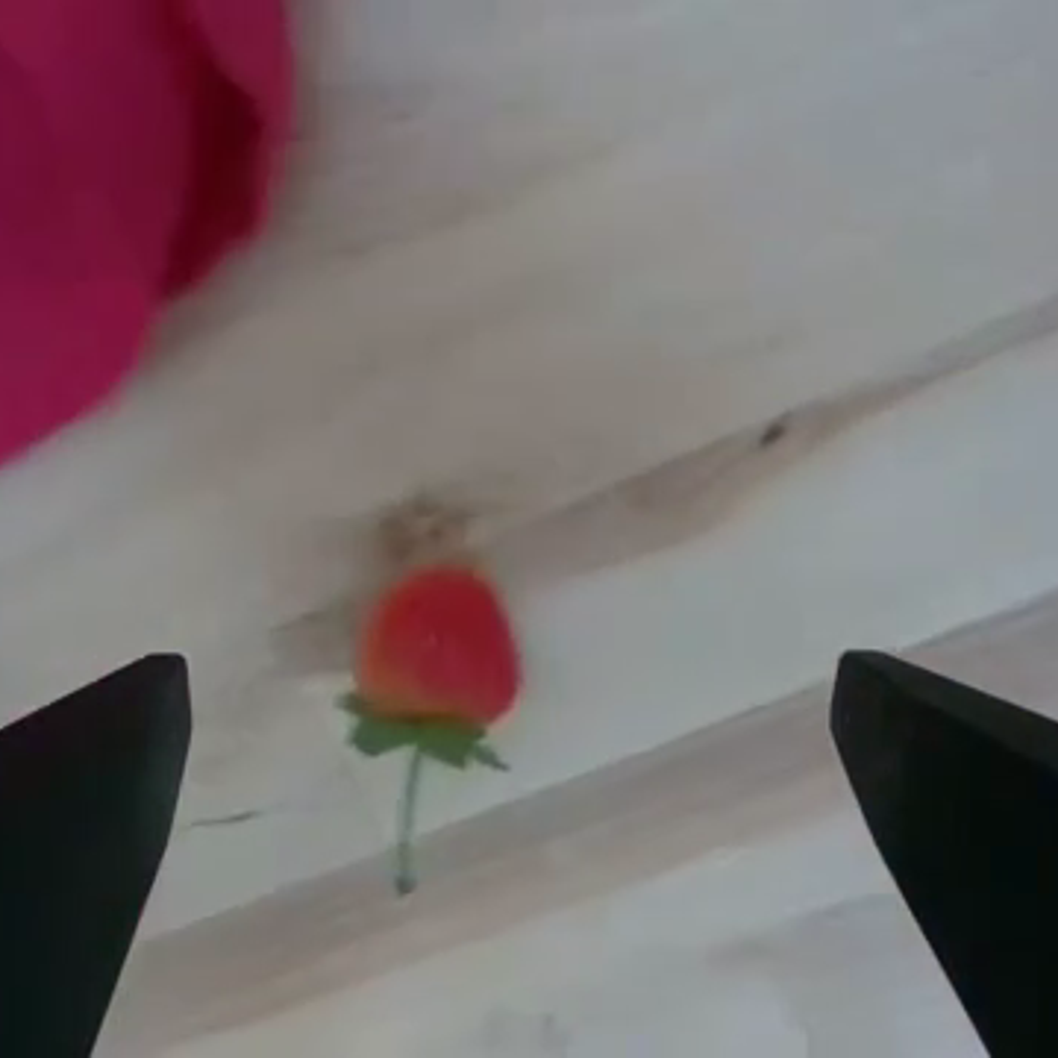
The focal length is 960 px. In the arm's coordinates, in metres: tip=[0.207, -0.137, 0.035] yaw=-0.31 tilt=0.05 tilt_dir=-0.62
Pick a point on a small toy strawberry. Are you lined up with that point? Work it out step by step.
Small toy strawberry: at (436, 665)
Spot straight below the gripper: (484, 552)
Offset right in the image ≈ -0.008 m
Offset up in the image ≈ -0.011 m
Image right, in the arm's axes = (cos(yaw), sin(yaw)) = (cos(-0.31), sin(-0.31)) = (0.952, -0.305)
Image up, in the arm's axes = (-sin(yaw), cos(yaw)) = (0.305, 0.952)
Move = offset right × image right + offset up × image up = -0.008 × (0.952, -0.305) + (-0.011) × (0.305, 0.952) = (-0.011, -0.008) m
Target = tip + move = (0.207, -0.137) + (-0.011, -0.008) = (0.196, -0.145) m
Length of the move = √((-0.011)² + (-0.008)²) = 0.014 m
Lined up (within 0.02 m)? 0.014 < 0.02, so yes
